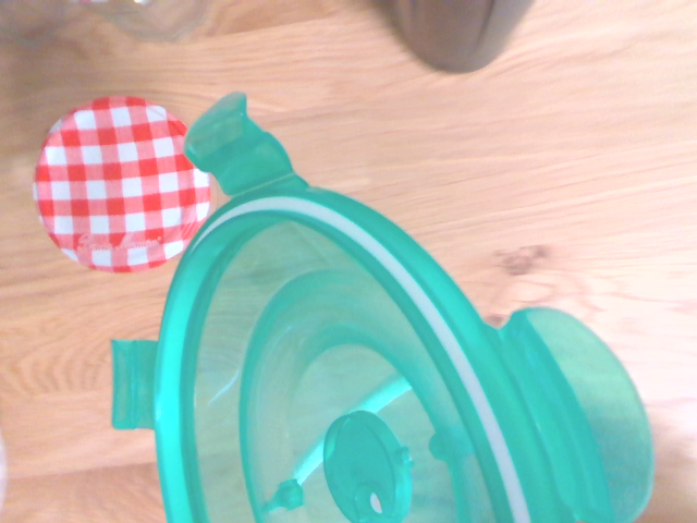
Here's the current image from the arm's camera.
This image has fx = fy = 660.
Is the surface at column 365, row 194 less than 20 inches away from where the picture was taken?
yes
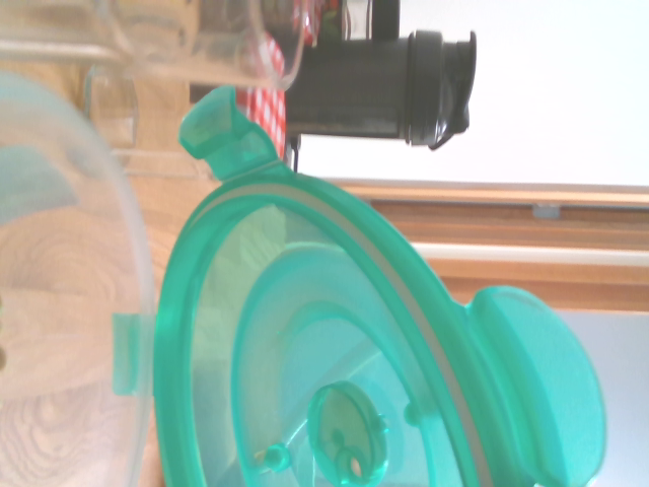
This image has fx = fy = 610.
Is the surface at column 425, row 82 less than 10 inches away from where the picture was taken?
no
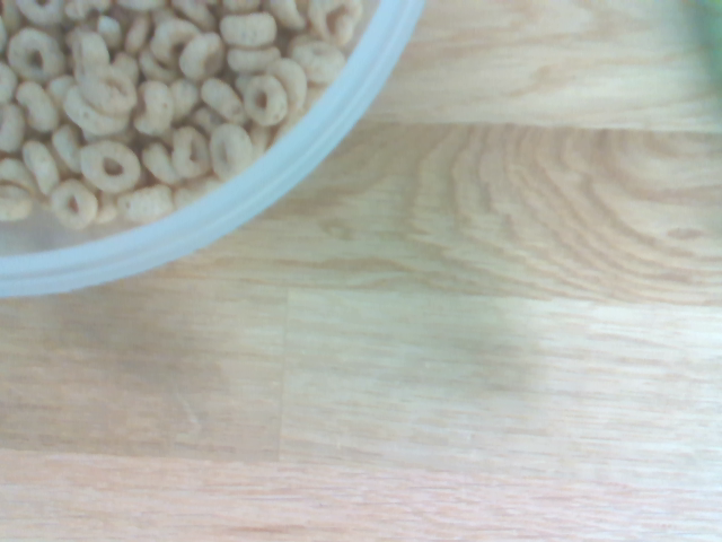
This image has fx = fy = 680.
Is the surface at column 41, row 303 less than 10 inches away from where the picture was taken?
yes
